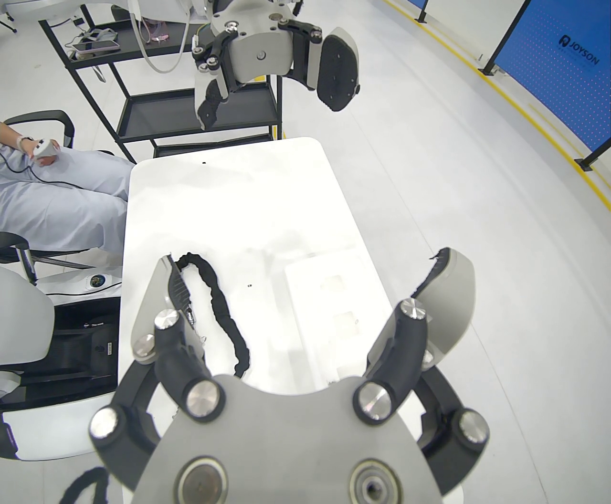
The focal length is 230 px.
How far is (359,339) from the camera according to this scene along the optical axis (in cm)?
46.7

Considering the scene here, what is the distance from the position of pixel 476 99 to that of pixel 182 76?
111.00 inches

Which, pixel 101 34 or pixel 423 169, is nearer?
pixel 101 34

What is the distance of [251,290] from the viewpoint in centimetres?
52.8

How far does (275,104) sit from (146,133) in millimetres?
640

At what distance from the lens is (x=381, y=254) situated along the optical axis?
4.129 feet

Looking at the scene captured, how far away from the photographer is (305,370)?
45.9 centimetres

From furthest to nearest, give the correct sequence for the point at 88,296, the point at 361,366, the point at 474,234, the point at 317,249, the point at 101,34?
1. the point at 474,234
2. the point at 101,34
3. the point at 88,296
4. the point at 317,249
5. the point at 361,366

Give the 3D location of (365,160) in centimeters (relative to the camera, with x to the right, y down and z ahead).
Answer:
(47.0, -56.4, 159.3)

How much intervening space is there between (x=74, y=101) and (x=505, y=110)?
401.5 cm

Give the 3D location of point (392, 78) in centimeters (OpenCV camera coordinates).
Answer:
(91.7, -157.9, 214.0)

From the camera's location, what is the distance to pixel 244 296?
20.50 inches

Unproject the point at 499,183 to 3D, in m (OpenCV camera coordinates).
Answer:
(1.483, -0.416, 1.576)

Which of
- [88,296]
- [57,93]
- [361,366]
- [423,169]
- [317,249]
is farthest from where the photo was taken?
[57,93]

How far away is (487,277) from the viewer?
122.8cm

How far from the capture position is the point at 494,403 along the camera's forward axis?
0.936m

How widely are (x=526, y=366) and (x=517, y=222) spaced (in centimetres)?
91.0

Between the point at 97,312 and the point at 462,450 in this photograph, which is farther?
the point at 97,312

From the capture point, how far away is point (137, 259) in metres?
0.541

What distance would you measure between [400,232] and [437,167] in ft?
2.236

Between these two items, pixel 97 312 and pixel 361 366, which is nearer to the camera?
pixel 361 366

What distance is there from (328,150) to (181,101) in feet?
3.113

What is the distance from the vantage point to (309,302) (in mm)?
493
